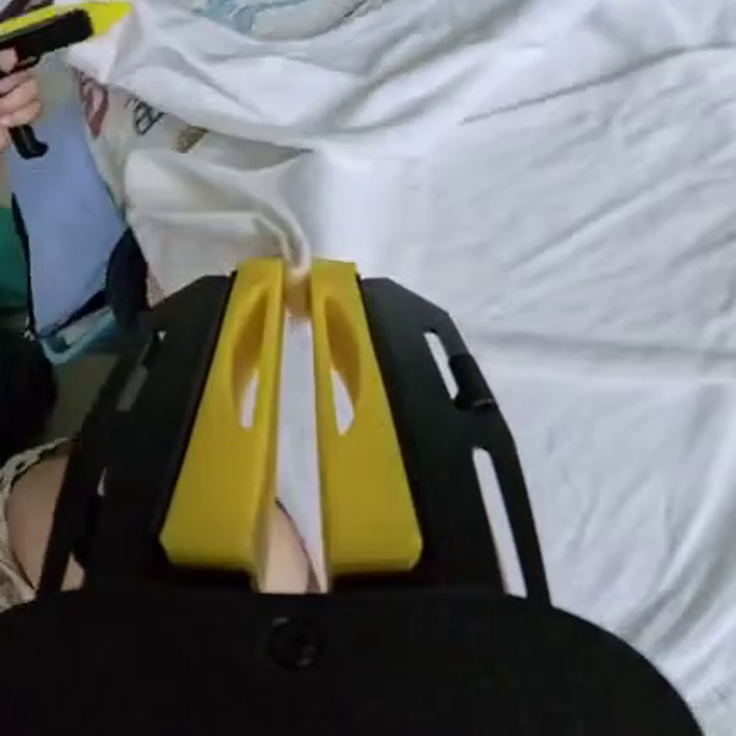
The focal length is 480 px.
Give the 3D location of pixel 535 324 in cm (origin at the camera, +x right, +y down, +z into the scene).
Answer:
(11.6, -2.7, 32.4)

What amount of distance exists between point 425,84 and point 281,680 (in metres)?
0.427

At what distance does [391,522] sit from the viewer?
2.76 inches

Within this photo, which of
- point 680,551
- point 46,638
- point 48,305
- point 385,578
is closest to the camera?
point 46,638

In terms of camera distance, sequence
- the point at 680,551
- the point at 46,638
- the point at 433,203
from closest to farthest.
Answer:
the point at 46,638 < the point at 680,551 < the point at 433,203

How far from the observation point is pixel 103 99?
56.5cm

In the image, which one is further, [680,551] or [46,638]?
[680,551]

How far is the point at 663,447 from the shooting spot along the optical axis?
0.287 meters

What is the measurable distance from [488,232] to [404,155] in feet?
0.317

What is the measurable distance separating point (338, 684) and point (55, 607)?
0.114 ft

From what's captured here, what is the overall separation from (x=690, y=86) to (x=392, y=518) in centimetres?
40.9

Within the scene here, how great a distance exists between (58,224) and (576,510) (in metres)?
1.051

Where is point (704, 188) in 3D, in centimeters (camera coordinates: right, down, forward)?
(24.2, -11.3, 28.0)

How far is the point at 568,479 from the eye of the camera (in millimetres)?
309

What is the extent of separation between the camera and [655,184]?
11.60 inches

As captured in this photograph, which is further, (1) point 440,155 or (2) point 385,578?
(1) point 440,155

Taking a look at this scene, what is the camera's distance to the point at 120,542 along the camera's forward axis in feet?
0.204

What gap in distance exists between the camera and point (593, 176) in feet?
1.031

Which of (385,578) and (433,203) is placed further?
(433,203)

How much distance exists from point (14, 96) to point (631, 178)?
0.499 m

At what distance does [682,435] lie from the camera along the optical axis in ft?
0.926

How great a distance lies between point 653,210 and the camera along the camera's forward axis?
0.295 m

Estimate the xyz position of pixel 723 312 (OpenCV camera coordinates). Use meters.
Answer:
(0.237, -0.026, 0.274)
